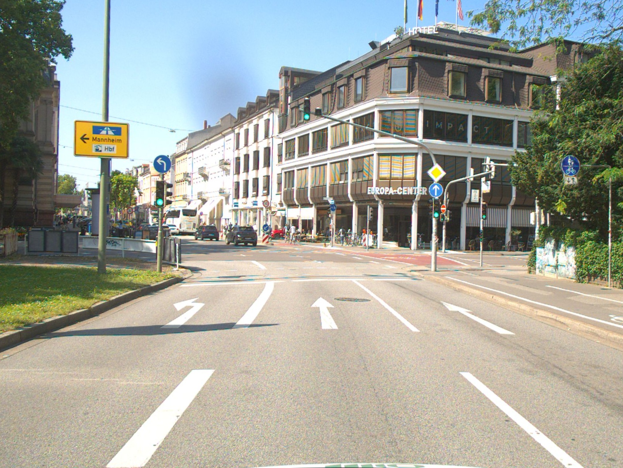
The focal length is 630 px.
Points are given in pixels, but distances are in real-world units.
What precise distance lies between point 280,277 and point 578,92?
12.3 metres

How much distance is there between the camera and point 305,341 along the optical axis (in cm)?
892

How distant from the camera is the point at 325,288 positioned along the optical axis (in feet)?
57.7

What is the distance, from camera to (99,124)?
1872 centimetres

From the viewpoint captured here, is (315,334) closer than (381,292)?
Yes

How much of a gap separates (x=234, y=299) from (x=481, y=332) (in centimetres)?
643

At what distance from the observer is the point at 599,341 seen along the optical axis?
964cm

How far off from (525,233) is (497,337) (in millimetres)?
50106

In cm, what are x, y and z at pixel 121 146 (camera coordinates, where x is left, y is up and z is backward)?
(561, 247, -1887)

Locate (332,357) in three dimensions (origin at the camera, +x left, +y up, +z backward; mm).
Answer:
(-257, -1430, -7670)

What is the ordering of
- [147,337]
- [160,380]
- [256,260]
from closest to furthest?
[160,380] → [147,337] → [256,260]

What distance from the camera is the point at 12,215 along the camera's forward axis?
46853 mm

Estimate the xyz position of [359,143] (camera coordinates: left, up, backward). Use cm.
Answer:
(-402, 727, -5292)

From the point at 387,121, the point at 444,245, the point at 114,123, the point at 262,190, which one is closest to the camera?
the point at 114,123

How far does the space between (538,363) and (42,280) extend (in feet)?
41.1

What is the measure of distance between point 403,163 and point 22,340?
42531 millimetres

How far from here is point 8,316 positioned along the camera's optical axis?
9.97m

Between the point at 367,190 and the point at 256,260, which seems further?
the point at 367,190

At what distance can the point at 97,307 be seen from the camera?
12379 mm

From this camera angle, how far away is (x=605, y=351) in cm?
878

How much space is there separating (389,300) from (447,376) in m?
7.86

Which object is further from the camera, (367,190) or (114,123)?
(367,190)

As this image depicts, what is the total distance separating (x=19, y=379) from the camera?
21.9 feet
